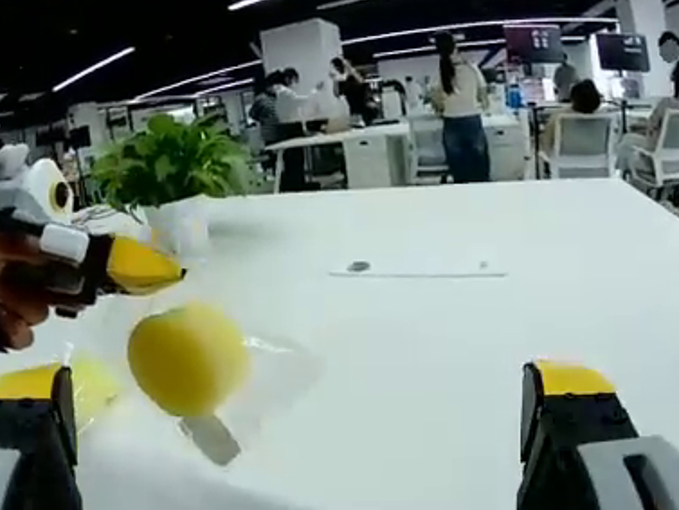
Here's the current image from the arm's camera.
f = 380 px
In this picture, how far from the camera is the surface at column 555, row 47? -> 2.54 metres.
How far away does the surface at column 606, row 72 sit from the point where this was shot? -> 2.41 metres.
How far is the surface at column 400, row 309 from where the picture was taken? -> 0.52 metres.
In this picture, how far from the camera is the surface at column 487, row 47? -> 5.19 metres.
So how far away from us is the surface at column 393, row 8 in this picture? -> 5.05 metres.
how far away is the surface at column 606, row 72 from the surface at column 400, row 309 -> 3.33 metres.
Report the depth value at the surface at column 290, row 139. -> 3.70 metres.
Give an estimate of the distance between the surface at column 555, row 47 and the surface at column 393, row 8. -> 3.45 metres.
